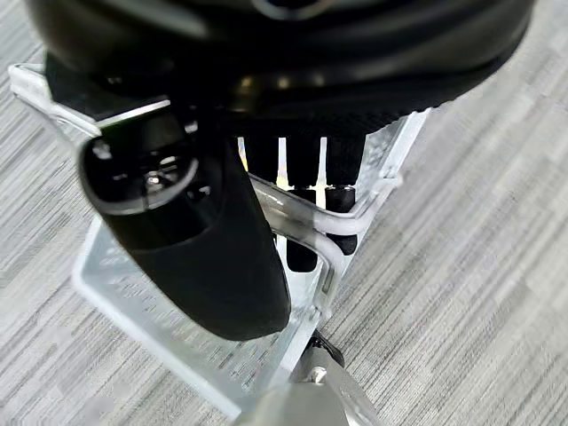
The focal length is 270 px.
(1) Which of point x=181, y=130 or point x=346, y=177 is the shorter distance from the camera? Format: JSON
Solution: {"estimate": "point x=181, y=130"}
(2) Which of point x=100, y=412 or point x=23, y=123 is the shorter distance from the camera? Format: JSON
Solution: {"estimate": "point x=100, y=412"}
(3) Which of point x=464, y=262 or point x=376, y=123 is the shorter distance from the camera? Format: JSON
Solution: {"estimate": "point x=376, y=123"}
